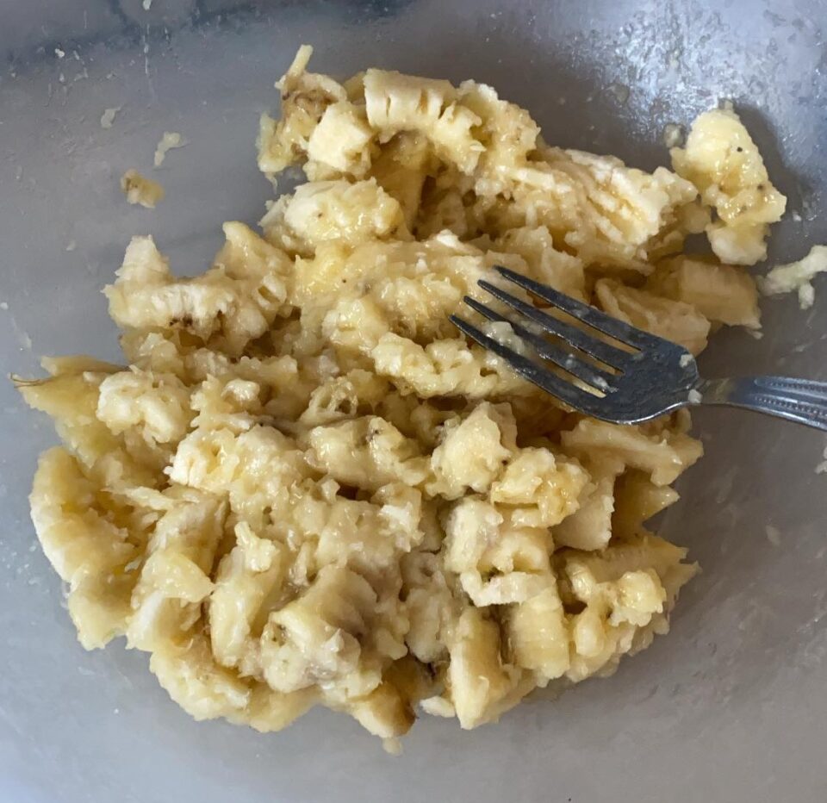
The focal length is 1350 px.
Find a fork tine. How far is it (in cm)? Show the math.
Pixel: (582, 312)
Edges: (494, 267), (662, 343)
Apparent size = √((662 - 494)² + (343 - 267)²) = 184 px
Real size ≈ 4.6 cm
Depth = focal length · real size / apparent size = 1350 · 4.6 / 184 = 33.7 cm
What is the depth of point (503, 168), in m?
0.372
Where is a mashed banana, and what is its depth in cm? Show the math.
Pixel: (387, 420)
Edges: (87, 647), (733, 115)
Apparent size = √((733 - 87)² + (647 - 115)²) = 837 px
Real size ≈ 21.2 cm
Depth = focal length · real size / apparent size = 1350 · 21.2 / 837 = 34.2 cm
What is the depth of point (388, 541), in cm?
33.0
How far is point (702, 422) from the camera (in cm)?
38.7
